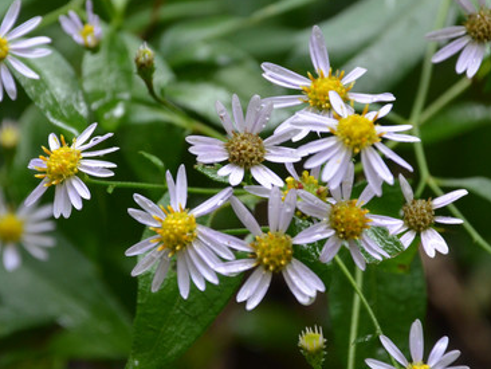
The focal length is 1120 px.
I need the width of the daisy-like flower located at (180, 238). About 2.3 cm.
